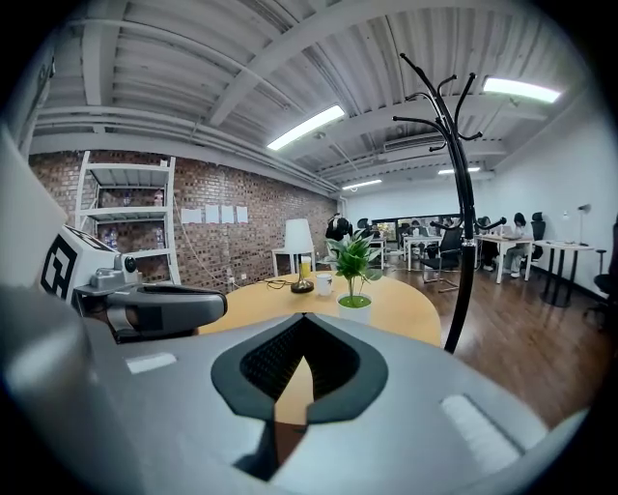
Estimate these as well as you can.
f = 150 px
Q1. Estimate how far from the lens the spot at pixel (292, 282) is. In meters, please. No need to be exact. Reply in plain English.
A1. The distance from the camera to the spot at pixel (292, 282) is 0.92 m.

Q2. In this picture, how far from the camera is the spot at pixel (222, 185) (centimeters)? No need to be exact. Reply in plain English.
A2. The distance from the camera to the spot at pixel (222, 185) is 226 cm.

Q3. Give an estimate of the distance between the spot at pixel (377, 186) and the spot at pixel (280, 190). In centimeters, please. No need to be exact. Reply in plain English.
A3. The distance of the spot at pixel (377, 186) from the spot at pixel (280, 190) is about 345 cm.

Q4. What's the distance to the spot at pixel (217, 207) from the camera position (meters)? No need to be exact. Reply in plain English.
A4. The distance from the camera to the spot at pixel (217, 207) is 2.20 m.

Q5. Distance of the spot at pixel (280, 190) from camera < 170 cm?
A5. No.

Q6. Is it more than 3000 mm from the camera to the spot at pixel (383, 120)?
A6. No.

